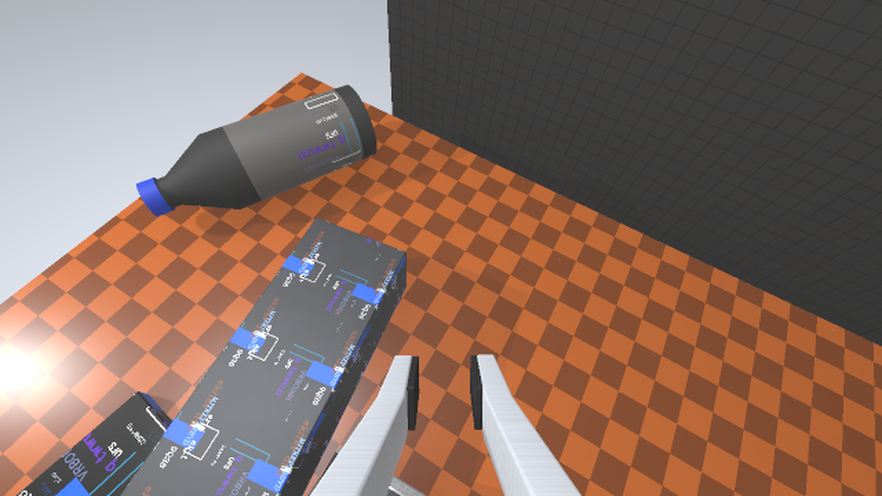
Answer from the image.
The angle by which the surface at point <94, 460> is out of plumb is 90°.
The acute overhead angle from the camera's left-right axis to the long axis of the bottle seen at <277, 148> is 33°.
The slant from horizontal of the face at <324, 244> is 0°.
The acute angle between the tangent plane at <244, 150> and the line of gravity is 60°.
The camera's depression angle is 59°.
